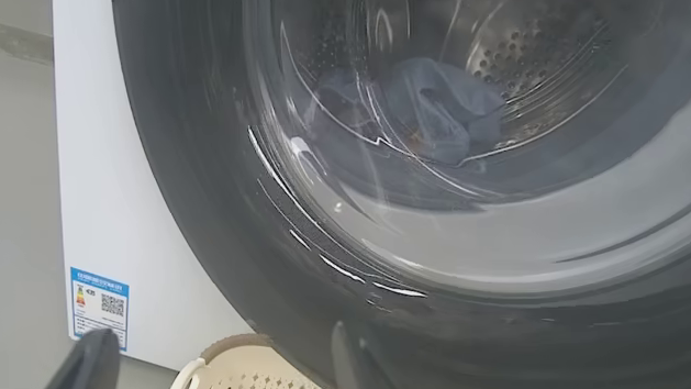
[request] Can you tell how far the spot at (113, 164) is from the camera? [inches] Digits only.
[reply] 17.3
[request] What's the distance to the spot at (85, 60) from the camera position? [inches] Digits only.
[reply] 15.7
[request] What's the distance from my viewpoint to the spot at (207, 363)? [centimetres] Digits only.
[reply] 45.4
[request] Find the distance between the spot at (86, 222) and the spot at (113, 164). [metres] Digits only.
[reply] 0.076
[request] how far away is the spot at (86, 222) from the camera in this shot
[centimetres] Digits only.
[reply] 47.2
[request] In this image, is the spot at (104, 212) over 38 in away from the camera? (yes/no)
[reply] No
